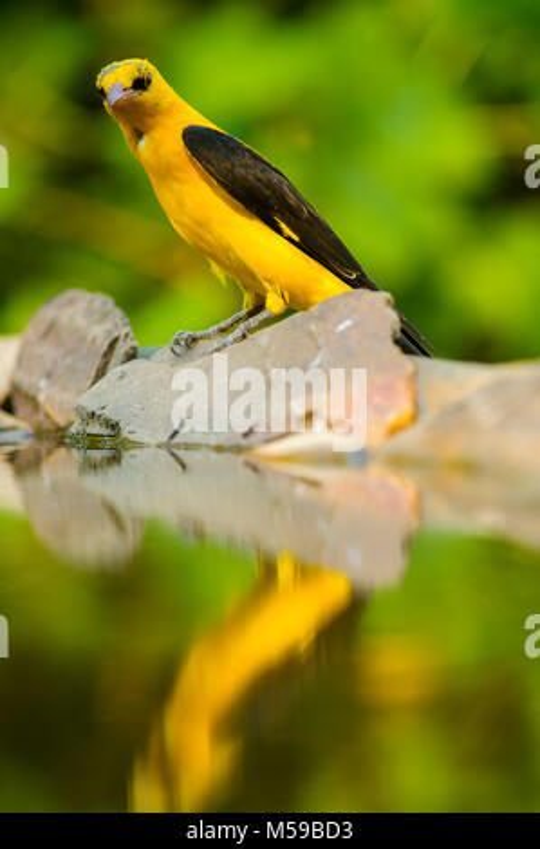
**Question:** Before the grasp: does the yellow bird fit within a 20 centimetres grip aperture? (yes/no)
**Answer:** yes

**Question:** What's the depth of the gray rock near (67, 356) in this frame? I need it in cm. Answer in a sentence.
**Answer:** The gray rock near (67, 356) sits about 84.8 centimetres away.

